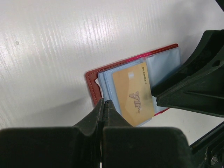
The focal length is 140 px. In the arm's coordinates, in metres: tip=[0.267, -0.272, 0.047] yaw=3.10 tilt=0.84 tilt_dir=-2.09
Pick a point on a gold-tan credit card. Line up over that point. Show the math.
Gold-tan credit card: pixel (132, 94)
Going straight down, the gripper lands at: (97, 97)
Gap right in the image ~ 0.046 m
Gap up in the image ~ 0.002 m
Image right, in the arm's axes = (cos(yaw), sin(yaw)) = (cos(3.10), sin(3.10)) = (-0.999, 0.042)
Image up, in the arm's axes = (-sin(yaw), cos(yaw)) = (-0.042, -0.999)
Move = gap right * image right + gap up * image up = 0.046 * (-0.999, 0.042) + 0.002 * (-0.042, -0.999) = (-0.046, 0.000) m
Target = tip + move = (0.267, -0.272) + (-0.046, 0.000) = (0.221, -0.272) m
Distance to move = sqrt((-0.046)**2 + 0.000**2) = 0.046 m
Lined up before the move (within 0.02 m)? 0.046 >= 0.02, so no
